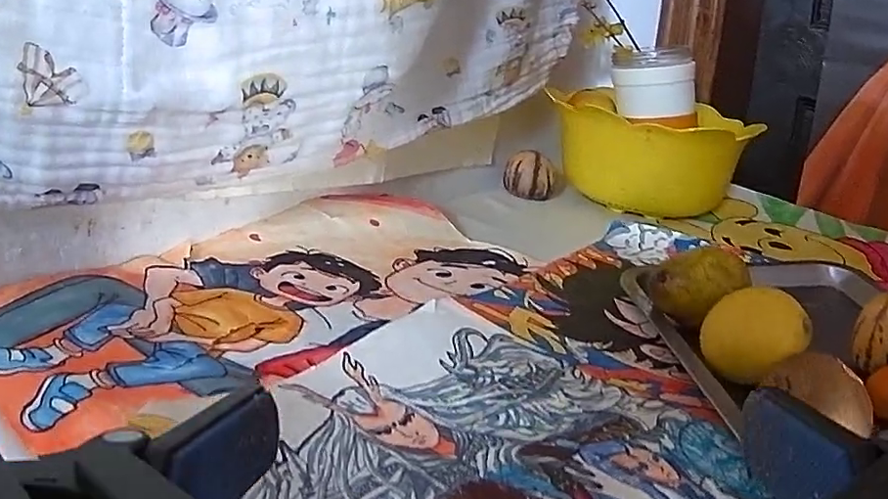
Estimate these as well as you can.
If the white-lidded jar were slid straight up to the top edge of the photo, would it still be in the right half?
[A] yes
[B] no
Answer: A
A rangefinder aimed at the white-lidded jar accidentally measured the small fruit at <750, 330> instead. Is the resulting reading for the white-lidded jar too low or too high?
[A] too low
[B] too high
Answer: A
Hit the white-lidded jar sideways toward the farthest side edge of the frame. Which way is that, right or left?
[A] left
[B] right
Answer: A
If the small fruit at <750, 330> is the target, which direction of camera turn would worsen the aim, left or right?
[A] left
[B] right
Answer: A
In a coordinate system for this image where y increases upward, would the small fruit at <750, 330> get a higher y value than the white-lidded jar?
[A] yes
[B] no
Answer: B
